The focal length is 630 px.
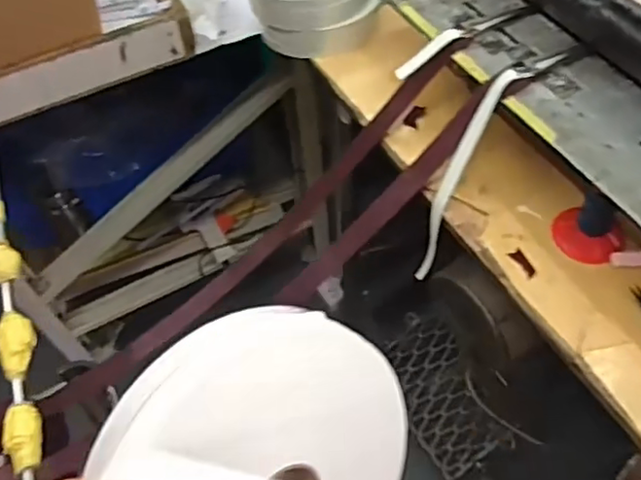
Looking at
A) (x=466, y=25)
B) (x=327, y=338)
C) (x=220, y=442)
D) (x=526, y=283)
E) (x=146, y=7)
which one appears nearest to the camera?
(x=220, y=442)

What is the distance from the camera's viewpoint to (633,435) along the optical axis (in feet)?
1.70

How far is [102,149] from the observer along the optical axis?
112.0 centimetres

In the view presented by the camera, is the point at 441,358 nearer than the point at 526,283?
No

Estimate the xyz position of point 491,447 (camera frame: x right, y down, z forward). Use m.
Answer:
(0.323, 0.391, 1.193)

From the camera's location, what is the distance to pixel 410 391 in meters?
1.30

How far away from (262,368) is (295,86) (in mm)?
824

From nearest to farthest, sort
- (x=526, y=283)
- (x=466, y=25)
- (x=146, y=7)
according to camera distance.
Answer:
1. (x=526, y=283)
2. (x=466, y=25)
3. (x=146, y=7)

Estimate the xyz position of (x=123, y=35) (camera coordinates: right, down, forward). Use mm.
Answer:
(-246, -256, 781)

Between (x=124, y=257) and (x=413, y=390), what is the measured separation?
0.65 m

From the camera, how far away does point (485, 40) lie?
2.232 ft

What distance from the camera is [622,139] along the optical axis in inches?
22.92

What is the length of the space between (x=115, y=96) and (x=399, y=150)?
0.57 meters

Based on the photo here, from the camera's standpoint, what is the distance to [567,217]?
643mm

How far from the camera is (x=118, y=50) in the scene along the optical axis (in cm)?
78.9

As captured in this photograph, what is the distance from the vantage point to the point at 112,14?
82.5cm

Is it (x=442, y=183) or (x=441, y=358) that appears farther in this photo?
(x=441, y=358)

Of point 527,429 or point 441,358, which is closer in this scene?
point 527,429

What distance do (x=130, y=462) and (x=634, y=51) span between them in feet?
1.91

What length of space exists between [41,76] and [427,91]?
47.0cm

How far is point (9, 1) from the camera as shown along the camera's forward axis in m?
0.70

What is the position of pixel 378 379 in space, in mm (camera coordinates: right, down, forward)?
(31, 73, 333)

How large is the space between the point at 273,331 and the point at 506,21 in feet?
1.77
